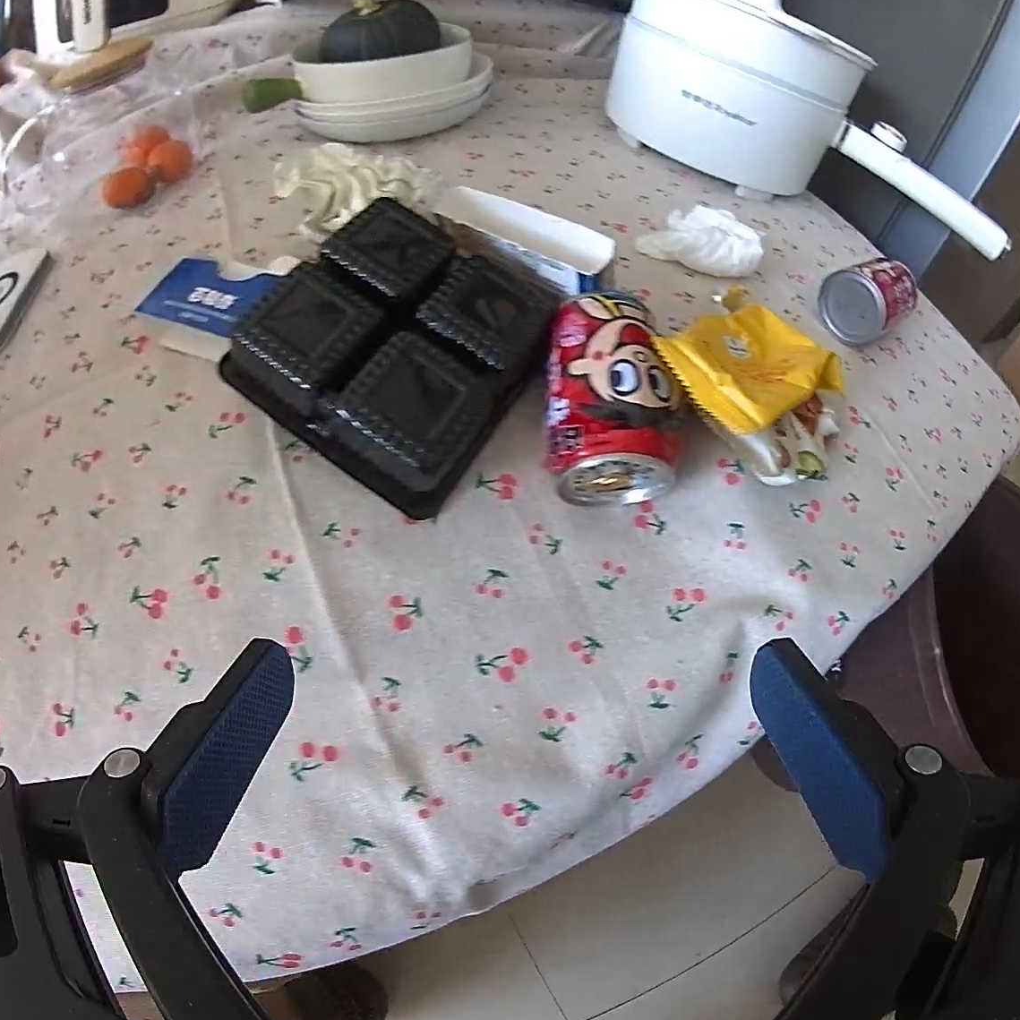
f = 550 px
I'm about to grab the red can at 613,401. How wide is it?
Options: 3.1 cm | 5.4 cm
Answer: 5.4 cm
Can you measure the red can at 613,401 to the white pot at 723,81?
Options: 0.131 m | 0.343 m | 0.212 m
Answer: 0.343 m
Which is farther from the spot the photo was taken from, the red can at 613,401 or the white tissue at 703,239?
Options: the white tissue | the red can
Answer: the white tissue
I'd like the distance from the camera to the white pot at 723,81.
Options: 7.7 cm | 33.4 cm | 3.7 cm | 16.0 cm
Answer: 33.4 cm
